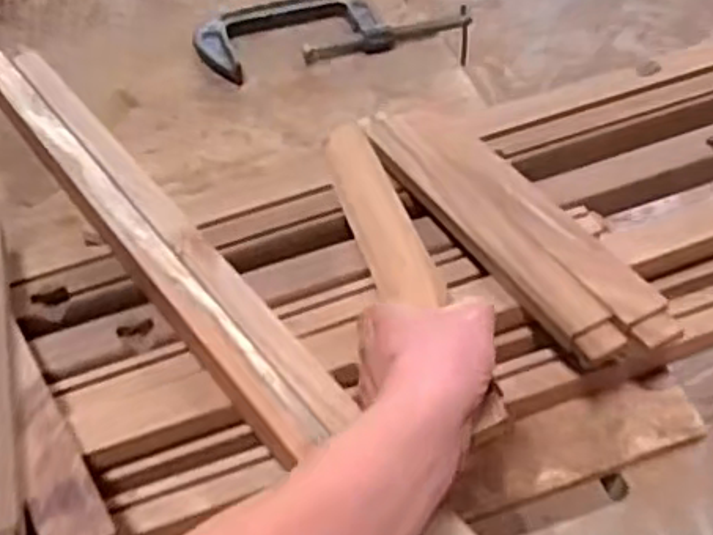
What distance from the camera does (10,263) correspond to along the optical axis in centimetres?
73.1

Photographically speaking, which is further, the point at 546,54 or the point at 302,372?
the point at 546,54

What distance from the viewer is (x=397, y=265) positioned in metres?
0.592

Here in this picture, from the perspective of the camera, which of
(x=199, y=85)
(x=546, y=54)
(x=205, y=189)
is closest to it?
(x=205, y=189)

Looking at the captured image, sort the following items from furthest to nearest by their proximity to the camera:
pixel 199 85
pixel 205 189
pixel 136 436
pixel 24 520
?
pixel 199 85, pixel 205 189, pixel 136 436, pixel 24 520

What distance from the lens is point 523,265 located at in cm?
68.3

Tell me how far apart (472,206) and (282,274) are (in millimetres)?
159

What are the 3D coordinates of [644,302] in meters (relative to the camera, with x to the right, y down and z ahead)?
(0.202, 0.025, 0.654)

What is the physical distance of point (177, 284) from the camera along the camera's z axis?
65.5 centimetres

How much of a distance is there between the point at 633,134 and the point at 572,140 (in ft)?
0.194

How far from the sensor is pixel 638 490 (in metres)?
0.686

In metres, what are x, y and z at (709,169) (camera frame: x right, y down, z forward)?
(0.310, -0.087, 0.815)

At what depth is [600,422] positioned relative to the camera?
0.693 meters

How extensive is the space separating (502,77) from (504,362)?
4.642 feet

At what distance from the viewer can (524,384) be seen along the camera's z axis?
691 millimetres

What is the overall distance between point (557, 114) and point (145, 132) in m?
0.386

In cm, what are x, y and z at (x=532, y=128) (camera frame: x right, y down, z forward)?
(15.7, -12.4, 82.6)

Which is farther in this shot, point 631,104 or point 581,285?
point 631,104

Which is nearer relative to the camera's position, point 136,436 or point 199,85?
point 136,436

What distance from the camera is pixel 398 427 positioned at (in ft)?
1.355

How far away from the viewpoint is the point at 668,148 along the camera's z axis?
2.704 feet

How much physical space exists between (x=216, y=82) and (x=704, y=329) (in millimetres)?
514

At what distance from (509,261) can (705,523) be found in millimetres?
228
